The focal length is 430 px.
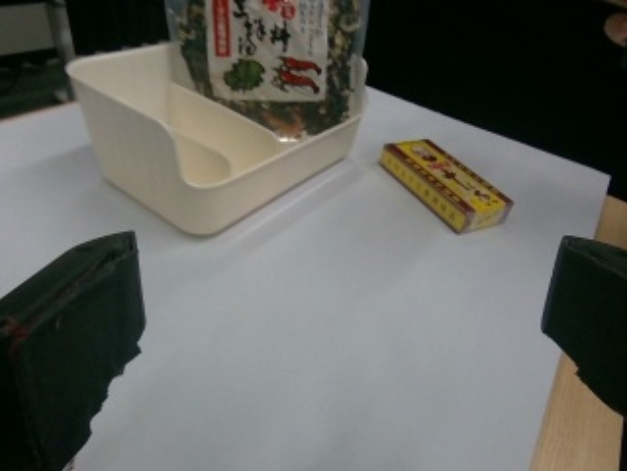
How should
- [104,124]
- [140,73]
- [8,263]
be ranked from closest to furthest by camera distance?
[8,263] → [104,124] → [140,73]

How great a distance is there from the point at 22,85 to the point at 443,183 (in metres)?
2.107

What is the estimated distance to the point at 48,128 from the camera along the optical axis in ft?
1.317

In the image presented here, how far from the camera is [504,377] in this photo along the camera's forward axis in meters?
0.257

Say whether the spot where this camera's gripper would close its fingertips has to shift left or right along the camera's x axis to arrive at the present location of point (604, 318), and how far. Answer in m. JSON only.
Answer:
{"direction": "right", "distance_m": 0.045}

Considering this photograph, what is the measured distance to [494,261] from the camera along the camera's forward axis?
0.344 m

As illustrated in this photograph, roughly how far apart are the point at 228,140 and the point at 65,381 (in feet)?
1.005

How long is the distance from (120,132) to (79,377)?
256 millimetres

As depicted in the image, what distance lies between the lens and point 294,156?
33.8 centimetres

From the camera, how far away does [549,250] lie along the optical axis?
1.207 ft

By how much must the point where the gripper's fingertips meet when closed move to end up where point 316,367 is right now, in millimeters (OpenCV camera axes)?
(-5, 68, 129)

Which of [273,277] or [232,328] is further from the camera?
[273,277]

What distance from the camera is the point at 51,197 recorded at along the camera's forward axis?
0.324 meters

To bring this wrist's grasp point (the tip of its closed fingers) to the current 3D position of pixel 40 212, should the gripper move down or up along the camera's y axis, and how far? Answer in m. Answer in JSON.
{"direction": "up", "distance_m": 0.024}

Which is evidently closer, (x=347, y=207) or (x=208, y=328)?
(x=208, y=328)

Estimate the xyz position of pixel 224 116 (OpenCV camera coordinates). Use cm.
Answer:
(-7.2, -9.6, 34.3)

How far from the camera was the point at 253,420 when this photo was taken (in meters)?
0.213

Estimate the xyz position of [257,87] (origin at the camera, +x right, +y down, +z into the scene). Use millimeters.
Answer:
(-48, -126, 362)

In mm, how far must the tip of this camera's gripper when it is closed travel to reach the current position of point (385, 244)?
232

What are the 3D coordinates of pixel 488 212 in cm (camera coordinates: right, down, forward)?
(14.9, -1.9, 36.6)

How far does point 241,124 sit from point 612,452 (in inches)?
12.56

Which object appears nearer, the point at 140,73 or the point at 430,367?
the point at 430,367

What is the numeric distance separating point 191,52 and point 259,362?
0.852 feet

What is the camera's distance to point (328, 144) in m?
0.380

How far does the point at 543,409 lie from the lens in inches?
9.65

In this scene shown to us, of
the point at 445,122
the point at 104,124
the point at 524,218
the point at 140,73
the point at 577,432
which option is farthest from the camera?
the point at 445,122

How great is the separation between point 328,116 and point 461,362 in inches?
9.28
